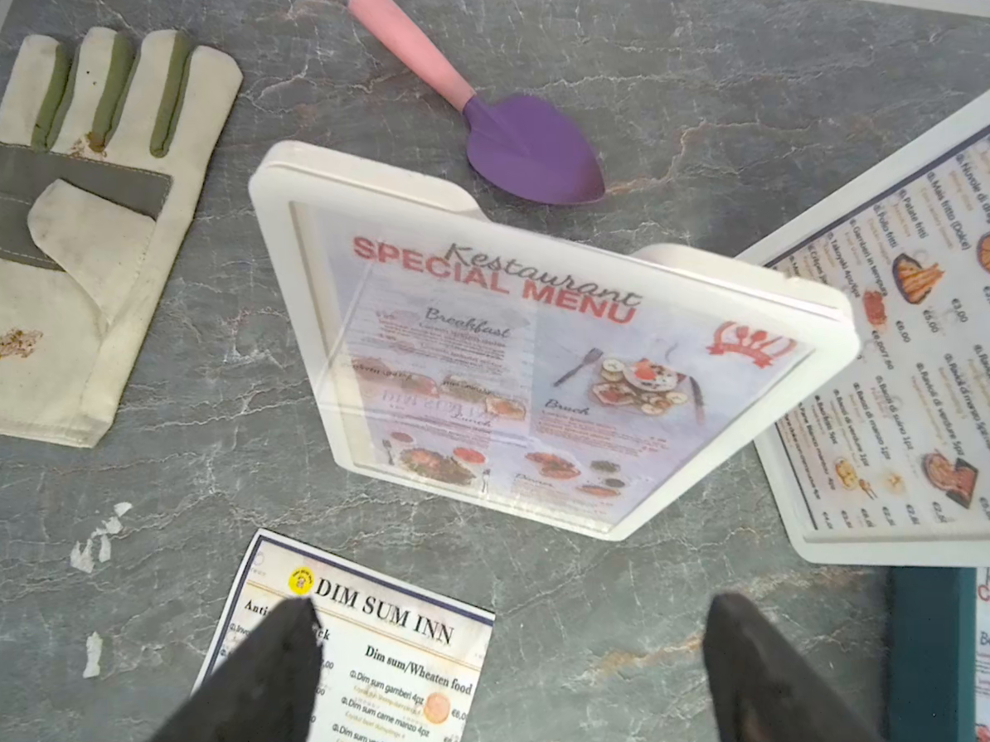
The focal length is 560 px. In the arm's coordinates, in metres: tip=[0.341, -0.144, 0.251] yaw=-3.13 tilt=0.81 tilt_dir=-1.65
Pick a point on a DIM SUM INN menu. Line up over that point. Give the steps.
DIM SUM INN menu: pixel (402, 637)
Going straight down, the gripper lands at: (459, 554)
Offset right in the picture ≈ -0.030 m
Offset up in the picture ≈ -0.040 m
Picture right, in the arm's axes = (cos(yaw), sin(yaw)) = (cos(-3.13), sin(-3.13)) = (-1.000, -0.012)
Picture up, in the arm's axes = (-sin(yaw), cos(yaw)) = (0.012, -1.000)
Move = offset right × picture right + offset up × picture up = -0.030 × (-1.000, -0.012) + (-0.040) × (0.012, -1.000) = (0.030, 0.040) m
Goal = tip + move = (0.341, -0.144) + (0.030, 0.040) = (0.371, -0.104) m
Distance to move = √(0.030² + 0.040²) = 0.050 m
Lined up before moving (within 0.02 m)? 0.050 ≥ 0.02, so no
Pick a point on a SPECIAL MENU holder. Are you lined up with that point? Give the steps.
SPECIAL MENU holder: pixel (540, 378)
Going straight down, the gripper lands at: (459, 554)
Offset right in the picture ≈ 0.023 m
Offset up in the picture ≈ 0.061 m
Picture right, in the arm's axes = (cos(yaw), sin(yaw)) = (cos(-3.13), sin(-3.13)) = (-1.000, -0.012)
Picture up, in the arm's axes = (-sin(yaw), cos(yaw)) = (0.012, -1.000)
Move = offset right × picture right + offset up × picture up = 0.023 × (-1.000, -0.012) + 0.061 × (0.012, -1.000) = (-0.022, -0.061) m
Goal = tip + move = (0.341, -0.144) + (-0.022, -0.061) = (0.319, -0.205) m
Distance to move = √((-0.022)² + (-0.061)²) = 0.065 m
Lined up (within 0.02 m)? 0.065 ≥ 0.02, so no
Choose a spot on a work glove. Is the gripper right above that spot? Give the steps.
Work glove: pixel (26, 333)
Going straight down, the gripper lands at: (459, 554)
Offset right in the picture ≈ -0.261 m
Offset up in the picture ≈ 0.116 m
Picture right, in the arm's axes = (cos(yaw), sin(yaw)) = (cos(-3.13), sin(-3.13)) = (-1.000, -0.012)
Picture up, in the arm's axes = (-sin(yaw), cos(yaw)) = (0.012, -1.000)
Move = offset right × picture right + offset up × picture up = -0.261 × (-1.000, -0.012) + 0.116 × (0.012, -1.000) = (0.262, -0.113) m
Goal = tip + move = (0.341, -0.144) + (0.262, -0.113) = (0.603, -0.257) m
Distance to move = √(0.262² + (-0.113)²) = 0.285 m
Lined up (within 0.02 m)? 0.285 ≥ 0.02, so no
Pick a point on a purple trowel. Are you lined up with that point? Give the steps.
Purple trowel: pixel (529, 150)
Going straight down, the gripper lands at: (459, 554)
Offset right in the picture ≈ 0.043 m
Offset up in the picture ≈ 0.243 m
Picture right, in the arm's axes = (cos(yaw), sin(yaw)) = (cos(-3.13), sin(-3.13)) = (-1.000, -0.012)
Picture up, in the arm's axes = (-sin(yaw), cos(yaw)) = (0.012, -1.000)
Move = offset right × picture right + offset up × picture up = 0.043 × (-1.000, -0.012) + 0.243 × (0.012, -1.000) = (-0.040, -0.244) m
Goal = tip + move = (0.341, -0.144) + (-0.040, -0.244) = (0.301, -0.388) m
Distance to move = √((-0.040)² + (-0.244)²) = 0.247 m
Lined up (within 0.02 m)? 0.247 ≥ 0.02, so no
